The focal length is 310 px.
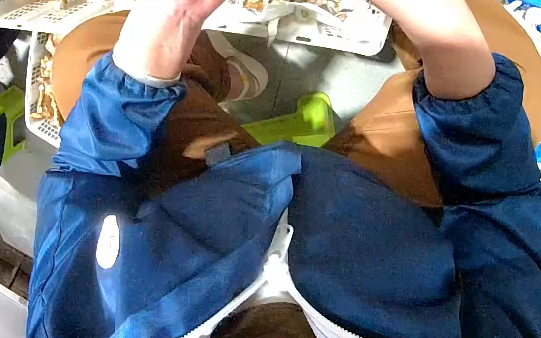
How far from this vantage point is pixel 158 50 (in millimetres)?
218

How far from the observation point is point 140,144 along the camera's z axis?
26.6cm

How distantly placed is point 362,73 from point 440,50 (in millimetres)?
648

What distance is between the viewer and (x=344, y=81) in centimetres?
77.7

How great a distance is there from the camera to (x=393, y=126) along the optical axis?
1.175 feet

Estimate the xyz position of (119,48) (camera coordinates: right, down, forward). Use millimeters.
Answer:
(-129, -97, 218)

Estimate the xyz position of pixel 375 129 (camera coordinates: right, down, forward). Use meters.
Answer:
(0.138, -0.051, 0.384)

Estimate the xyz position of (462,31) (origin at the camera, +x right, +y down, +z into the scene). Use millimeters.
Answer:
(118, -86, 148)

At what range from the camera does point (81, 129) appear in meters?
0.245

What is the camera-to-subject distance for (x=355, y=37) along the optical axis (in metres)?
0.393

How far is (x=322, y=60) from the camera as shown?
73.7 centimetres

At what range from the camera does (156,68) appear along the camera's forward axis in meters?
0.229

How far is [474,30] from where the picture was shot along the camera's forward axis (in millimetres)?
152
